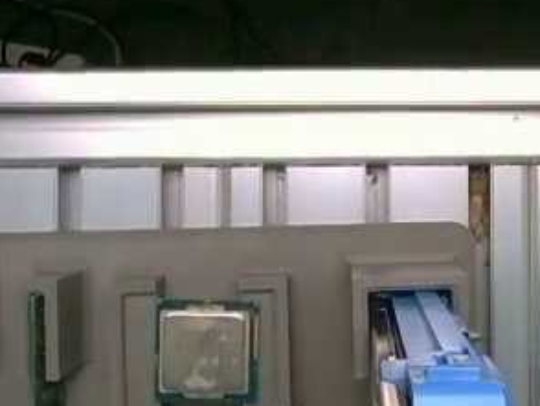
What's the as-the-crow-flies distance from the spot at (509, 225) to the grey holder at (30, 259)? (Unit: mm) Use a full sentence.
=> Measured point to point, the spot at (509, 225) and the grey holder at (30, 259) are 182 mm apart.
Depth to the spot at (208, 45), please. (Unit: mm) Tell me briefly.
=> The depth of the spot at (208, 45) is 1113 mm.
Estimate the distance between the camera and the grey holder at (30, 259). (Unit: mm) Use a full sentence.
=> In this image, the depth of the grey holder at (30, 259) is roughly 288 mm.
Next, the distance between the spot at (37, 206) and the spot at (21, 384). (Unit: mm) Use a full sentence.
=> A straight line from the spot at (37, 206) to the spot at (21, 384) would be 67 mm long.
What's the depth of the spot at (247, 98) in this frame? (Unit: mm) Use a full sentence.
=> The estimated depth of the spot at (247, 98) from the camera is 283 mm.
